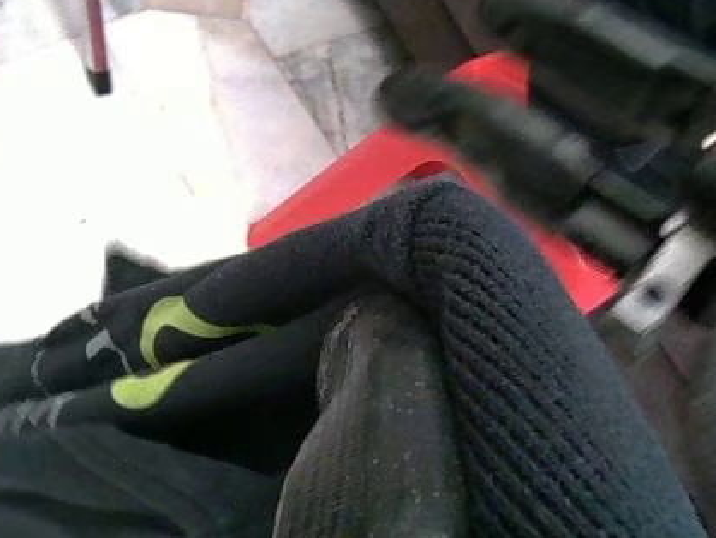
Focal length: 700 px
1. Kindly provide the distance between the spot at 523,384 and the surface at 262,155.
0.989 metres
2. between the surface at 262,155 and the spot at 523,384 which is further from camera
the surface at 262,155
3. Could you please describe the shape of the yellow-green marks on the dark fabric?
Curved, tapering swooshes
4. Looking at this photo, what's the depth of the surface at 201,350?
0.100 metres
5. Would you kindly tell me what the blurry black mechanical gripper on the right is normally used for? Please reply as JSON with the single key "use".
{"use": "grasping and picking up objects"}
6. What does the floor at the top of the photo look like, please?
Pale, marble-like stone tiles
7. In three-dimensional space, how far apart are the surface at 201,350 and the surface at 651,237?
0.091 metres
